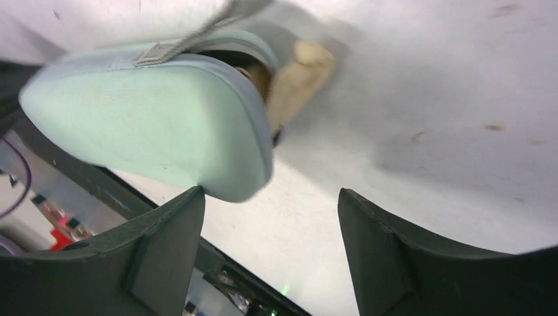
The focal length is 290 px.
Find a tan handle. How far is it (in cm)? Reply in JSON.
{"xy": [303, 72], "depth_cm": 11.6}
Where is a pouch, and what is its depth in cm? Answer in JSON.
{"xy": [145, 112], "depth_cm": 12.9}
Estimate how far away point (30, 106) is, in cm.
17.3
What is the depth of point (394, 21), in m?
0.106
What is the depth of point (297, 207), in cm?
22.3
